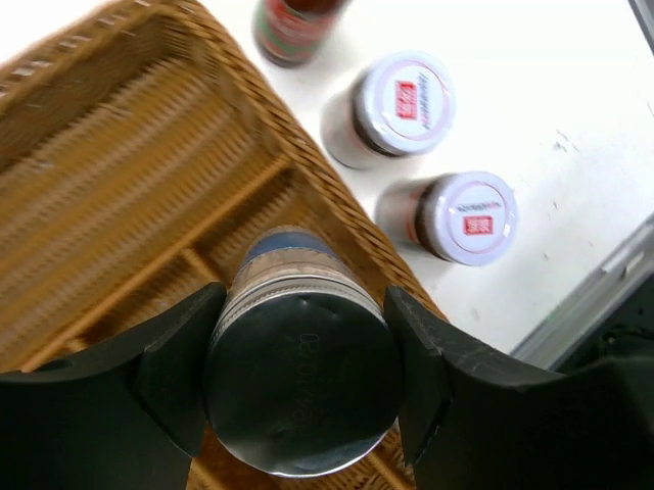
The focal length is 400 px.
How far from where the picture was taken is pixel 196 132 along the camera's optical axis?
287 millimetres

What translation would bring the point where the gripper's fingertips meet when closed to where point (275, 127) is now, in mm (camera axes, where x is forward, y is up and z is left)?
(100, 93, 22)

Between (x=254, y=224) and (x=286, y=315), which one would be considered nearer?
(x=286, y=315)

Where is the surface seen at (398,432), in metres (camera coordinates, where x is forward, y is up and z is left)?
(0.345, -0.159, -0.068)

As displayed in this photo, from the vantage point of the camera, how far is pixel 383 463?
0.288 meters

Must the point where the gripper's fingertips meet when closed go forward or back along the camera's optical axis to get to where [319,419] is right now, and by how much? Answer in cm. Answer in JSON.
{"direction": "back", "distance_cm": 3.7}

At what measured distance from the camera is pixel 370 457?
0.287 metres

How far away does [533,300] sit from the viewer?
15.15 inches

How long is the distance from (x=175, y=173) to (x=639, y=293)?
45.9cm

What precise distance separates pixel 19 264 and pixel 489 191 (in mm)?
313

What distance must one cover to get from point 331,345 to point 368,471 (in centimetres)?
28.6

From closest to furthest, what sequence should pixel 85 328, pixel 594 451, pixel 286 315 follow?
pixel 594 451
pixel 286 315
pixel 85 328

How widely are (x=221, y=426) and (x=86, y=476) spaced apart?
4.5 centimetres

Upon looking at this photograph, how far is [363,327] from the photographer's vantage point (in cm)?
11.1

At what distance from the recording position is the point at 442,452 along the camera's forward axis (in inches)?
3.09

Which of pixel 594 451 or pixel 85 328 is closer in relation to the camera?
pixel 594 451

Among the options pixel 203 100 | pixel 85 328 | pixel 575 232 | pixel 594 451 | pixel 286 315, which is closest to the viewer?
pixel 594 451

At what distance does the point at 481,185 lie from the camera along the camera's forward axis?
0.251 m

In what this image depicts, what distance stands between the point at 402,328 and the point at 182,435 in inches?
2.59

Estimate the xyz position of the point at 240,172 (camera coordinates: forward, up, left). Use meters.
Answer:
(0.298, 0.057, 0.058)

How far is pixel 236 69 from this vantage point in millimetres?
240

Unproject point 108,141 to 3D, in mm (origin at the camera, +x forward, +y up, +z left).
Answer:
(273, 74, 144)

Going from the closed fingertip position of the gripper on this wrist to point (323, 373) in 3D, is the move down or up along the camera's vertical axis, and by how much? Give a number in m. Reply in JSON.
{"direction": "down", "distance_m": 0.018}

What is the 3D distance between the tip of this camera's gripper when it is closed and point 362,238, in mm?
127

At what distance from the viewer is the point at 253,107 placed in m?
0.250

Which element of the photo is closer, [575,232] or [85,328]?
[85,328]

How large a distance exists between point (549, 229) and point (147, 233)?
0.356 metres
